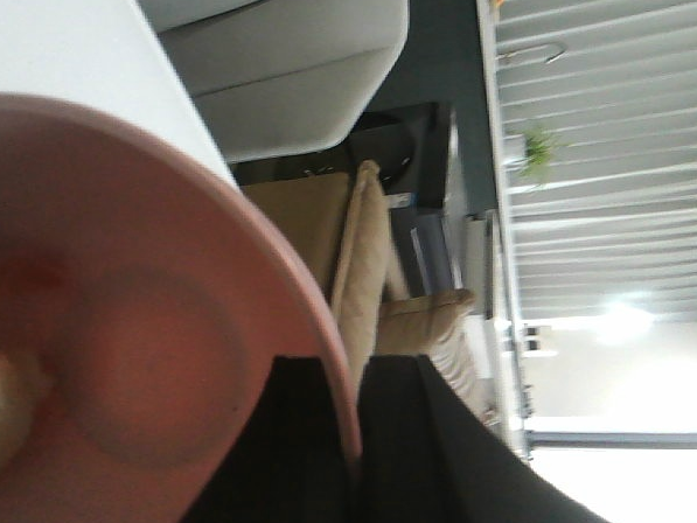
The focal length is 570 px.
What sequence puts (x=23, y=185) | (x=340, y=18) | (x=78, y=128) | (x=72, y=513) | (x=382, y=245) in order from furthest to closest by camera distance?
(x=382, y=245) > (x=340, y=18) > (x=72, y=513) > (x=23, y=185) > (x=78, y=128)

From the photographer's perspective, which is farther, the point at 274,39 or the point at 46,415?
the point at 274,39

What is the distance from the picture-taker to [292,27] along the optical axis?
3.283ft

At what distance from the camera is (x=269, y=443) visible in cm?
8.5

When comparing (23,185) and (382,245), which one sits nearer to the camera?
(23,185)

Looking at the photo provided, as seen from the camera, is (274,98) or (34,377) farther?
(274,98)

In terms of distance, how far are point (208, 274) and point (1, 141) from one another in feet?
0.176

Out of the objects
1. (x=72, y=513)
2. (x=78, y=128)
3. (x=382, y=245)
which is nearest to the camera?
(x=78, y=128)

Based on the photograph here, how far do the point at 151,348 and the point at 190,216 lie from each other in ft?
0.151

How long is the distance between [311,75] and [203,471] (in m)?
0.961

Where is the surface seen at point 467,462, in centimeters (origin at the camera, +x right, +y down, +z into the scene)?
(1.6, 2.6, 7.7)

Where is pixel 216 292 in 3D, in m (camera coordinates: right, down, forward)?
(-0.034, 0.008, 0.149)

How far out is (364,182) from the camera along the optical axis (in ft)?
5.290

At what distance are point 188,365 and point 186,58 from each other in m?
0.975

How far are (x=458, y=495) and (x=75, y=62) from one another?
0.472 metres

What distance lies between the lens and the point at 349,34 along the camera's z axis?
1.012 meters

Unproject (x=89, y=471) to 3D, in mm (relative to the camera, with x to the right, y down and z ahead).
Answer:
(-70, 56, 157)

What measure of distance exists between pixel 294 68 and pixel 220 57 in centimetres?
13.3

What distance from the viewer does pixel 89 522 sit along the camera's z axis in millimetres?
150

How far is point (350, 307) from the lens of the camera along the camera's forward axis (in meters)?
1.354

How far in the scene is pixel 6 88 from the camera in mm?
382

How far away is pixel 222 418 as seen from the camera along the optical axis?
156 millimetres

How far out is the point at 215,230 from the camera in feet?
0.435
